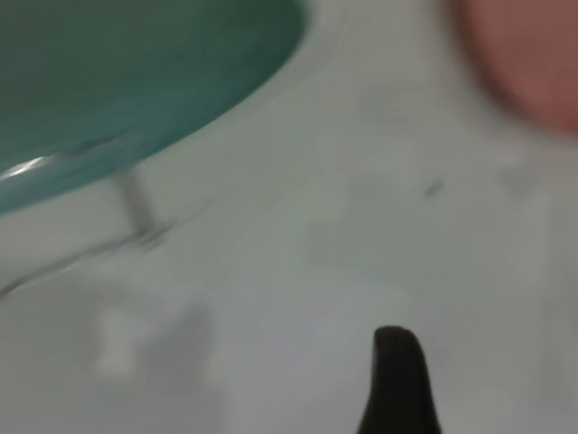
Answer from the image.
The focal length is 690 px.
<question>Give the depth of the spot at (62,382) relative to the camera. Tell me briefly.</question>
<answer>Measured from the camera, the spot at (62,382) is 13.1 inches away.</answer>
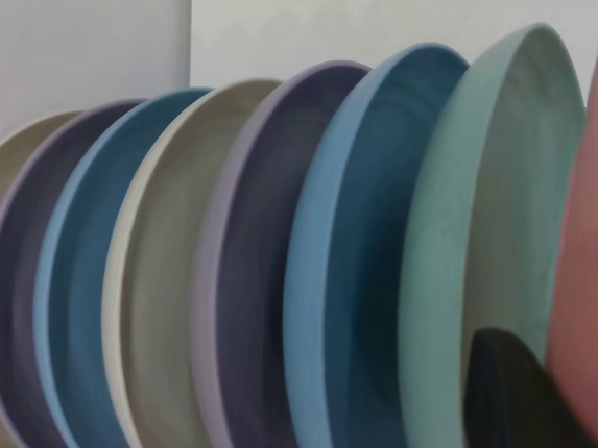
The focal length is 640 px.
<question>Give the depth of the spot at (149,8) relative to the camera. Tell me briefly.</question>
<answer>Measured from the camera, the spot at (149,8) is 15.7 inches away.</answer>
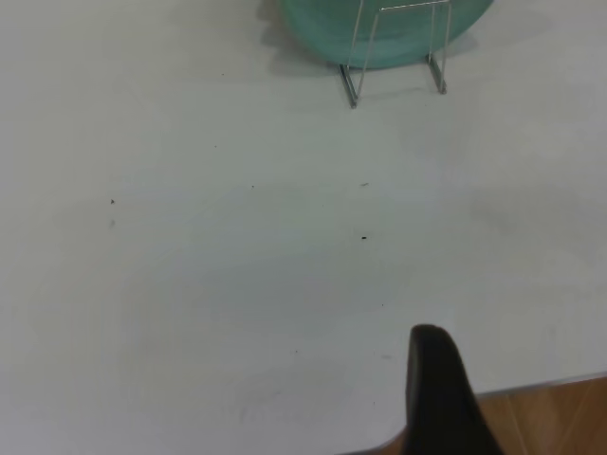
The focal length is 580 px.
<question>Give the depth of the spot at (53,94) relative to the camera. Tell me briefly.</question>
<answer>Measured from the camera, the spot at (53,94) is 21.6 inches away.</answer>
